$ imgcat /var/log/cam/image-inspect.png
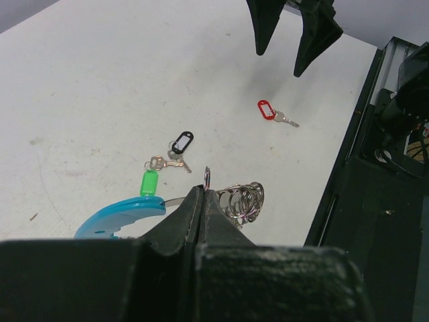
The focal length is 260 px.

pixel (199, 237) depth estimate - 83 millimeters
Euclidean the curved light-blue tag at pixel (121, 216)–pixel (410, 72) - 460 millimeters
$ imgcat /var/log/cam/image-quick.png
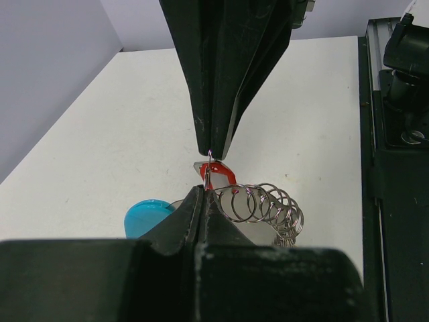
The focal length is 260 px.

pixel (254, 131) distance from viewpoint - 496 millimeters
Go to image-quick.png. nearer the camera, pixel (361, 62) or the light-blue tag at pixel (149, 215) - the light-blue tag at pixel (149, 215)
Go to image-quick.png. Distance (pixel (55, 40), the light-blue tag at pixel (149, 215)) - 718 millimeters
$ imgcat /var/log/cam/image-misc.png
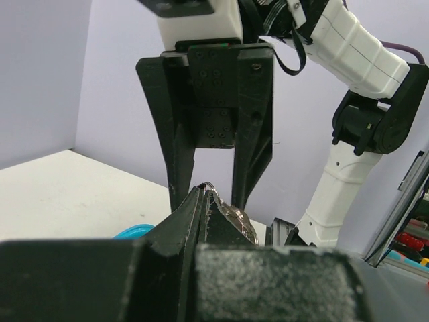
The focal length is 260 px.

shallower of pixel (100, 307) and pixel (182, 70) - pixel (100, 307)
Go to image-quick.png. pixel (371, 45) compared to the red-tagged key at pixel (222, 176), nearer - the red-tagged key at pixel (222, 176)
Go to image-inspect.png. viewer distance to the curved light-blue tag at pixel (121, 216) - 176 millimeters
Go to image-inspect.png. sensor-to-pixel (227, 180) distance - 418 millimeters
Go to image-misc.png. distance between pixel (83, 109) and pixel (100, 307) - 975 millimeters
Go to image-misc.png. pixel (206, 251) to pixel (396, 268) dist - 959 millimeters
